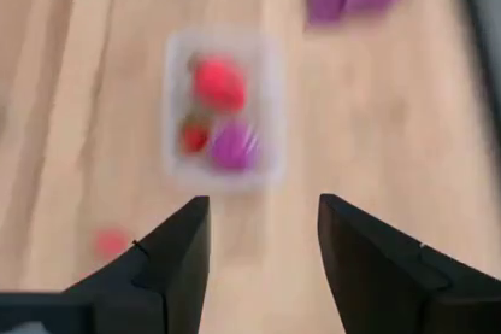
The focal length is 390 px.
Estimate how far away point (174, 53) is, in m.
0.463
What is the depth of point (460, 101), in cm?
50.5
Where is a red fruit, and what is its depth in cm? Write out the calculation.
Pixel: (219, 82)
Opposite edges: (194, 85), (245, 85)
Size in pixels = 245 - 194 = 51 px
Physical size ≈ 5.5 cm
Depth = focal length × physical size / size in pixels = 390 × 5.5 / 51 = 42.1 cm
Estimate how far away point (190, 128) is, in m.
0.431
